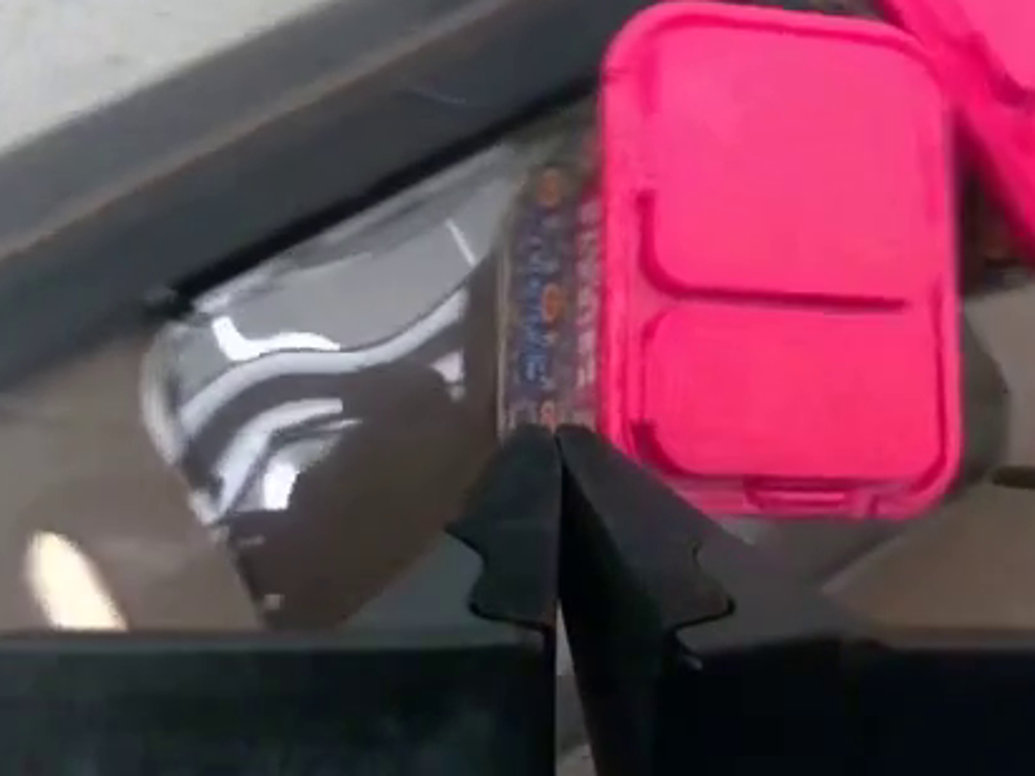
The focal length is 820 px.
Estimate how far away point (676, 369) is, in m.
0.096
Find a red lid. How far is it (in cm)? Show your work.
Position in the image: (776, 217)
Endpoints: (779, 13), (779, 512)
Size in the image = 512 - 13 = 499 px
Real size ≈ 6.3 cm
Depth = focal length * real size / size in the image = 820 * 6.3 / 499 = 10.4 cm
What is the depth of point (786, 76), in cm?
10.3
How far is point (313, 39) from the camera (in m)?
0.101
